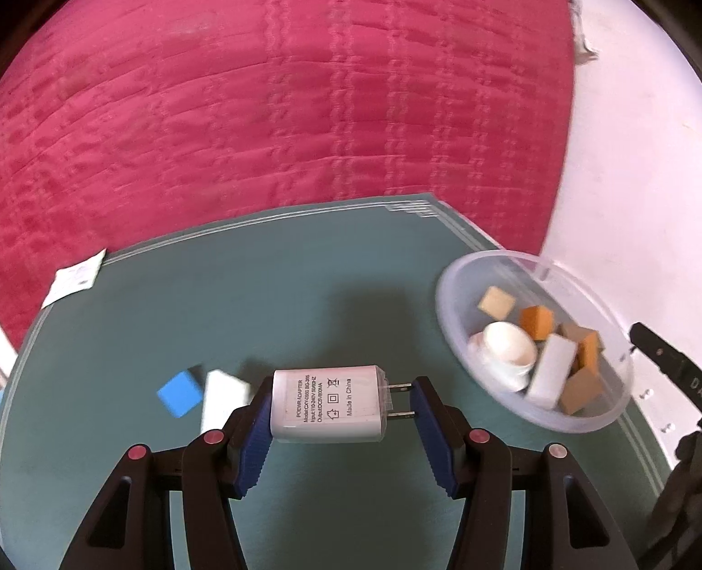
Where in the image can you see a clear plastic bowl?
(439, 307)

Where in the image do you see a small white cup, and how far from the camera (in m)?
(506,347), 0.195 m

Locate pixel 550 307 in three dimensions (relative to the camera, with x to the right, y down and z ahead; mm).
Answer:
(237, 22, 270)

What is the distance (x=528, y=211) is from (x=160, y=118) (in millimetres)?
871

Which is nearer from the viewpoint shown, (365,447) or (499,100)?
(365,447)

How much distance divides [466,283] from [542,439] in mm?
167

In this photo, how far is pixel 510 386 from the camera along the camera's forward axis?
0.184 metres

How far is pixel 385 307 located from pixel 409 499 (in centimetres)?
17.8

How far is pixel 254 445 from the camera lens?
74 mm

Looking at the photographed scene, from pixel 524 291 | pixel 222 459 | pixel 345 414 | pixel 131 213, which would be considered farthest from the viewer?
pixel 131 213

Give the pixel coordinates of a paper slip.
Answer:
[74,280]

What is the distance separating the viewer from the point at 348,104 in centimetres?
40.1

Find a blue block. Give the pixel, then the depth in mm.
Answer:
(181, 393), 174 mm

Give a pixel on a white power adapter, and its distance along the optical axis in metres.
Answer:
(329, 409), 0.096 metres

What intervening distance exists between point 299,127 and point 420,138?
22.8cm

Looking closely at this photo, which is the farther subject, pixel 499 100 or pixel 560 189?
pixel 560 189

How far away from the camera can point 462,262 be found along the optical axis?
0.271 metres

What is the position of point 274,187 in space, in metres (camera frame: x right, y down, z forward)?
(-0.130, -0.168, 0.447)

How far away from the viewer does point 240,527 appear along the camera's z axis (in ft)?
0.367

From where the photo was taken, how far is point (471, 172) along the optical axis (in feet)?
1.776

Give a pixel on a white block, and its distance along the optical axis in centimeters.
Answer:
(221, 397), 15.5 centimeters

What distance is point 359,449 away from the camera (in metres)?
0.161

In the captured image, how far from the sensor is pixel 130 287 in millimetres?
300
